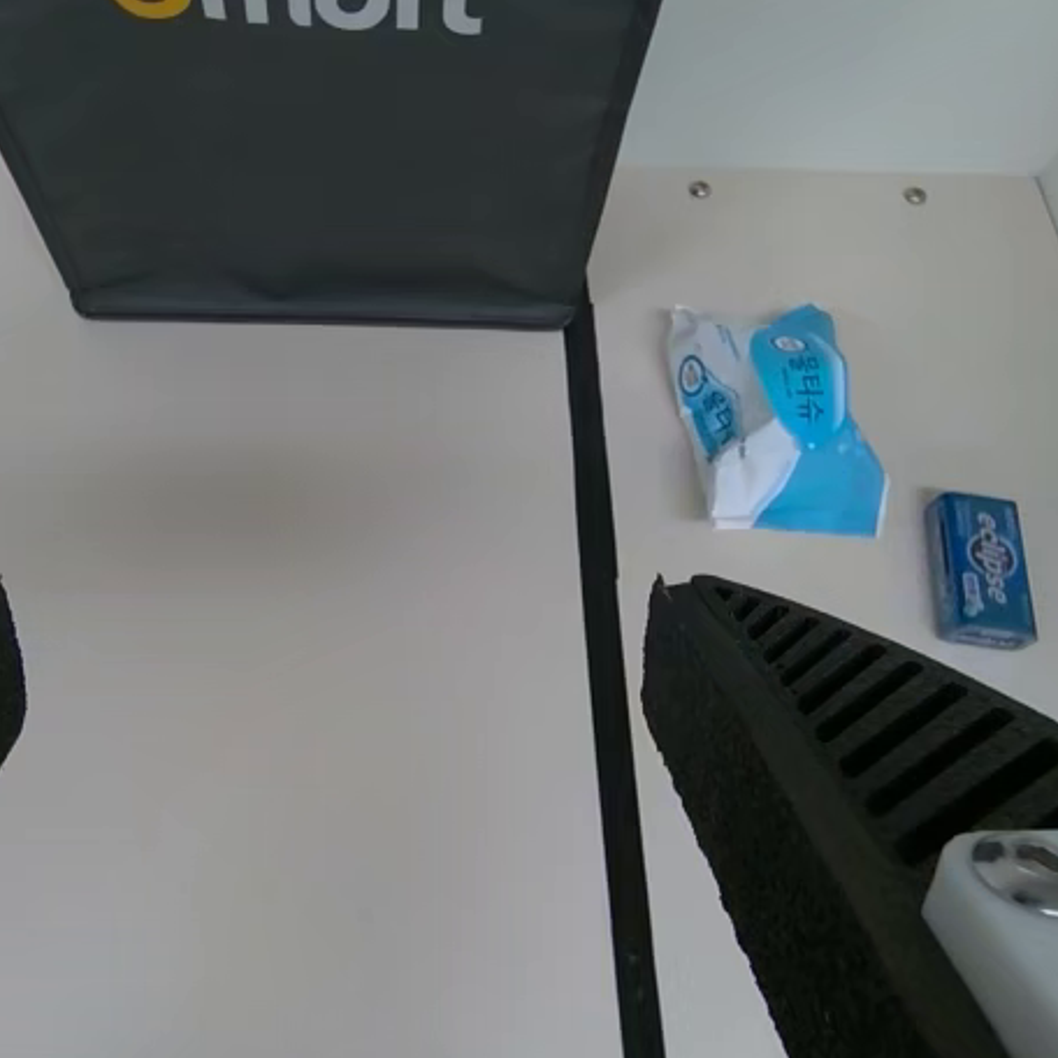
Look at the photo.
Q1. If I tell you to grab whichever is farther left in the image, which do you take, the blue-white packet at pixel (785,465) or the black strip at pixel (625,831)?
A1. The black strip.

Q2. If the screen darkens row by row starting at the top, which of the blue-white packet at pixel (785,465) or the black strip goes dark first?
A2. The blue-white packet.

Q3. If this photo were rotated 180 degrees, which side of the black strip would the blue-white packet at pixel (785,465) be on: right or left?
A3. Left.

Q4. If this picture were projected onto a translucent screen, which side would the blue box at pixel (982,581) be on for someone watching from behind it: right or left?
A4. Left.

Q5. To spot the blue box at pixel (982,581) near the end of an edge-to-edge sweep of the photo, should the sweep begin at the left or right edge?
A5. Left.

